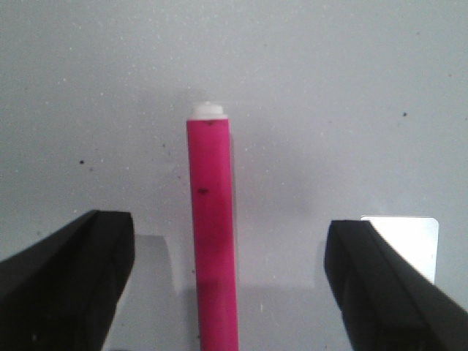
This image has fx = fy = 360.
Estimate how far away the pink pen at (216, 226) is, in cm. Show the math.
Real size: about 1.6 cm
Edge pixels: (193, 228), (233, 226)
Apparent size = sqrt((233 - 193)^2 + (228 - 226)^2) = 40 px
Distance from the camera = focal length * real size / apparent size = 360 * 1.6 / 40 = 14.4 cm
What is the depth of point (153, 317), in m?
0.155
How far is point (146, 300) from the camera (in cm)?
15.4
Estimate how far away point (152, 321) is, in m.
0.155
